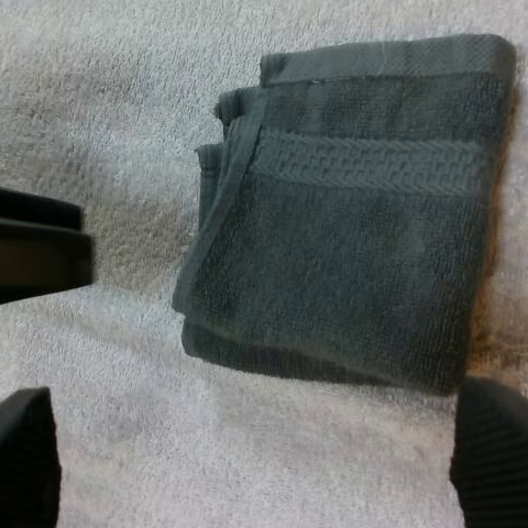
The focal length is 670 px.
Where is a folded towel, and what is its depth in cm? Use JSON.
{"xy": [362, 265], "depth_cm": 31.2}
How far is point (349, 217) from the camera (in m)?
0.321
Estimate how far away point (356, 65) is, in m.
0.339
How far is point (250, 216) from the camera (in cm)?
34.5
